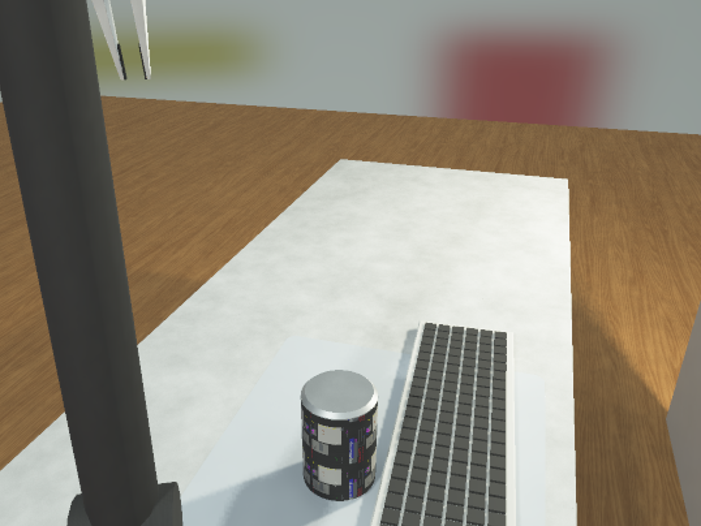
At what distance from the camera does the keyboard at pixel (450, 462) appear? (Unit: inches)
roughly 25.4 inches
how far is it the can at pixel (339, 434) to the keyboard at pixel (450, 462)
(Unit: inches)
roughly 5.6 inches
When you look at this picture and think about how far things are from the camera, which would you say is nearer, the point at (622, 370) or the point at (586, 475)?
the point at (586, 475)
Give me the range from the camera to the can at pixel (339, 434). (Unit: inches)
roughly 22.5 inches
How far is the point at (502, 492) from where the picture was taken? (Unit: inches)
roughly 23.9 inches
